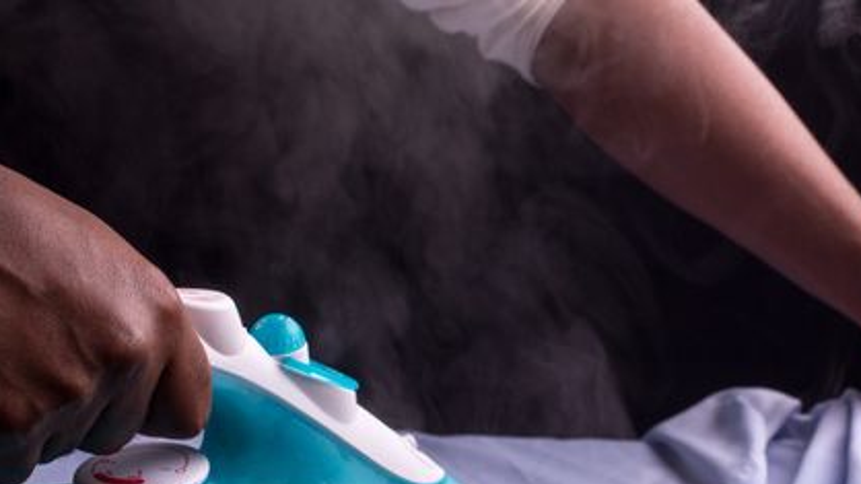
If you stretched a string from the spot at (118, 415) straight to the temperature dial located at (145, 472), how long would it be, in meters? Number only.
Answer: 0.086
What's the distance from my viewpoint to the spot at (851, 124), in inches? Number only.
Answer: 33.8
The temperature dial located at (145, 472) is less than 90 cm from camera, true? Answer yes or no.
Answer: yes
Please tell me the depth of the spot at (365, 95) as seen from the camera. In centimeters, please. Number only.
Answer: 87.0
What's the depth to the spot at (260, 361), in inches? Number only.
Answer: 23.7
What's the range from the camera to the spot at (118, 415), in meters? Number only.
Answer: 0.523
